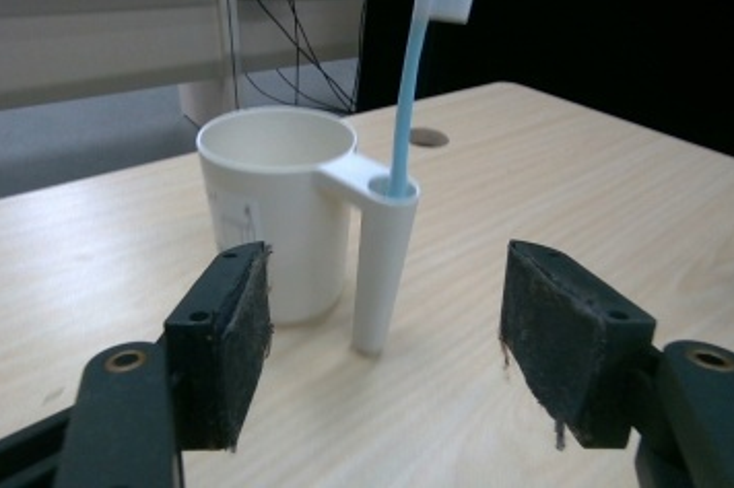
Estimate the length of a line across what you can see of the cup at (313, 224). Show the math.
True size ~ 9.2 cm
Edges: (210, 200), (406, 247)
Apparent size = sqrt((406 - 210)**2 + (247 - 200)**2) = 202 px
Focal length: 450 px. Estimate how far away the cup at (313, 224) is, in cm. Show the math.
Distance = focal length * true size / apparent size = 450 * 9.2 / 202 = 20.5 cm
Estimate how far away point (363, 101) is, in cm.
154.5
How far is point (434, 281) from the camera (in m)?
0.283
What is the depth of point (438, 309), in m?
0.263
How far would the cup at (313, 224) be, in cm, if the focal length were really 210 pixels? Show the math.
Distance = focal length * true size / apparent size = 210 * 9.2 / 202 = 9.6 cm
